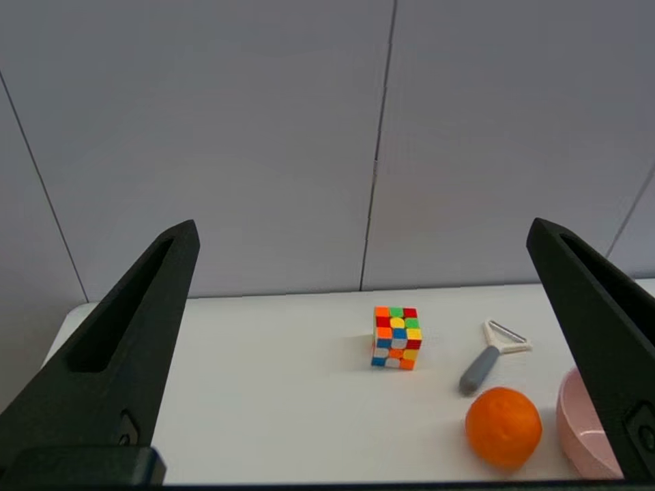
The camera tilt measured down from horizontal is 36 degrees.
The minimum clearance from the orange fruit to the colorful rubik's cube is 10.0 cm.
